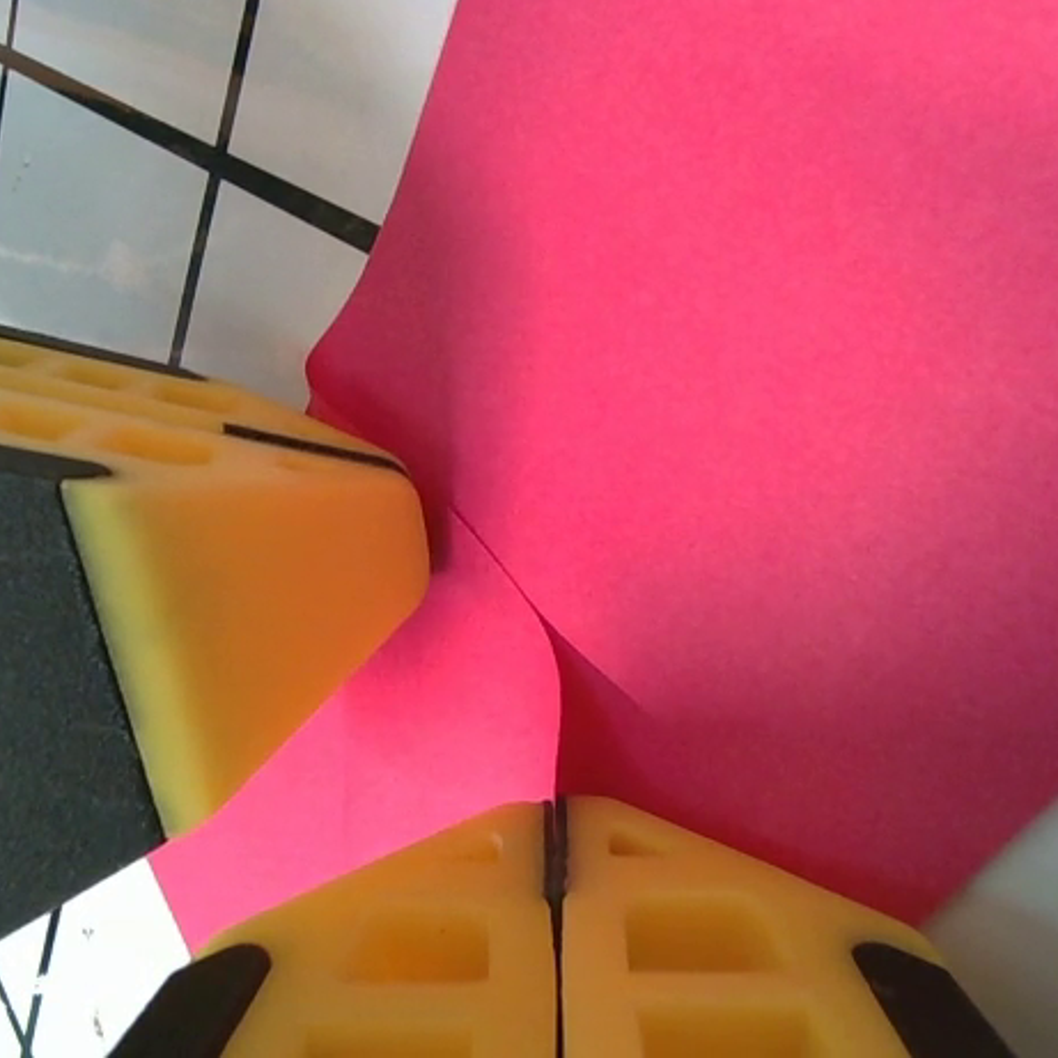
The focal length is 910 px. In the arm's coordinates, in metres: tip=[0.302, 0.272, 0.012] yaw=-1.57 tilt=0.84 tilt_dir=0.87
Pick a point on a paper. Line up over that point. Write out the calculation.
Paper: pixel (838, 370)
Where the gripper would land: (583, 841)
Gap right in the picture ≈ 0.030 m
Gap up in the picture ≈ 0.046 m
Picture right, in the arm's axes = (cos(yaw), sin(yaw)) = (cos(-1.57), sin(-1.57)) = (0.001, -1.000)
Picture up, in the arm's axes = (-sin(yaw), cos(yaw)) = (1.000, 0.001)
Move = gap right × picture right + gap up × picture up = 0.030 × (0.001, -1.000) + 0.046 × (1.000, 0.001) = (0.046, -0.030) m
Goal = tip + move = (0.302, 0.272) + (0.046, -0.030) = (0.348, 0.242) m
Distance to move = √(0.046² + (-0.030)²) = 0.055 m
Lined up already (within 0.02 m)? 0.055 ≥ 0.02, so no
